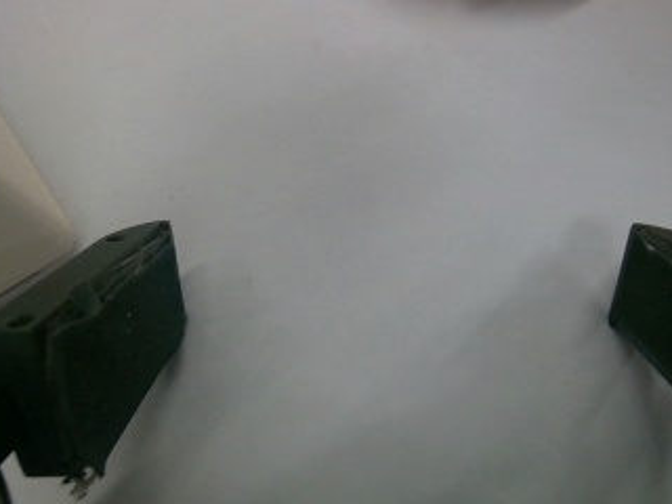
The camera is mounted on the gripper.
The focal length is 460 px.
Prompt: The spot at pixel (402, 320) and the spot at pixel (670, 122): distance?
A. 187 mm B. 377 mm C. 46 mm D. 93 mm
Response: D

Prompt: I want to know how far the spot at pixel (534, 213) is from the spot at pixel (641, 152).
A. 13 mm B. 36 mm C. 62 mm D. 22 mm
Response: B

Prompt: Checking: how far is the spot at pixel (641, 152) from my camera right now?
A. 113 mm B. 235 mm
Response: A

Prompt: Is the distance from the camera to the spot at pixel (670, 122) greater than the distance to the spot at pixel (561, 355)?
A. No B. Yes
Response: B

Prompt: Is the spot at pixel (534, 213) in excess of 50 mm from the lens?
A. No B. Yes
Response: B

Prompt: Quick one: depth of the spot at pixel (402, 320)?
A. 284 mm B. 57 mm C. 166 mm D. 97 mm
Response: D

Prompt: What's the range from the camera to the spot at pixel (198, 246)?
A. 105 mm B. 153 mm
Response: A

